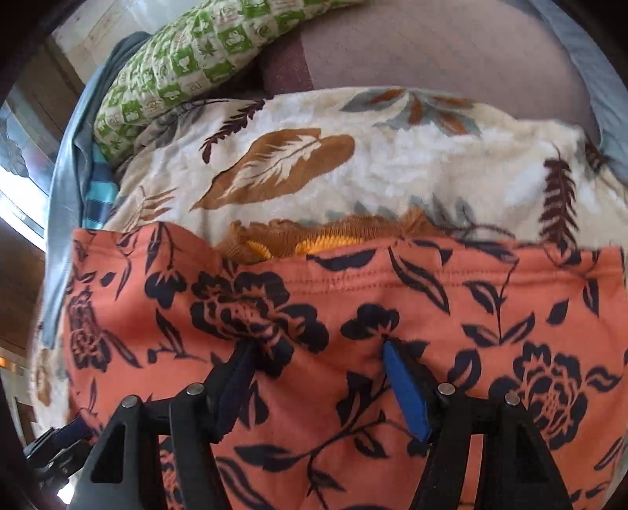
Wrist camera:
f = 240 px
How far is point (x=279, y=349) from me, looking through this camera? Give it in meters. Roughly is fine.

0.11 meters.

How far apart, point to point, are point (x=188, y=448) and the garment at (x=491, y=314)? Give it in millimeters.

137 millimeters.

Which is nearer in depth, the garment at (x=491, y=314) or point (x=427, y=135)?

The garment at (x=491, y=314).

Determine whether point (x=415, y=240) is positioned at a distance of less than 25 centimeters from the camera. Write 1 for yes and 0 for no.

1

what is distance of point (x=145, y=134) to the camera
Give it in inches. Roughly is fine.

11 inches.

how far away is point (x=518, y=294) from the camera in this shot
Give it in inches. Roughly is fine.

4 inches.

